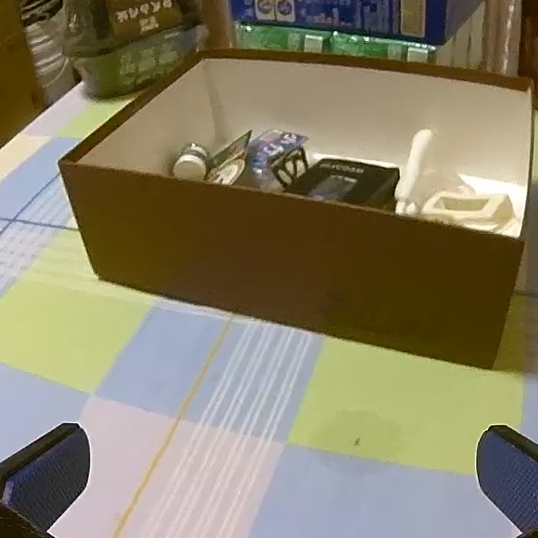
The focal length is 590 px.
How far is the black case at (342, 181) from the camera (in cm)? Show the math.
Real span ≈ 8.4 cm
Opposite edges: (299, 174), (395, 190)
Span in the image = √((395 − 299)² + (190 − 174)²) = 97 px
Distance from the camera = focal length × real span ÷ span in the image = 590 × 8.4 ÷ 97 = 51.1 cm
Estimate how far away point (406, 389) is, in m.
0.386
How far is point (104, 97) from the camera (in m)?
0.773
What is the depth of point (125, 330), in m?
0.447
